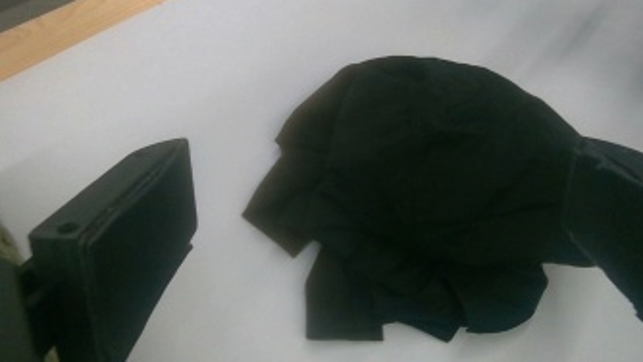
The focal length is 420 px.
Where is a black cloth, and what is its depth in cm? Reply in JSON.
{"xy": [414, 180], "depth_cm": 23.6}
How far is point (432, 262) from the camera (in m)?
0.238
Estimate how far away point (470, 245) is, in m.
0.228
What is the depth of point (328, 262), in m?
0.258
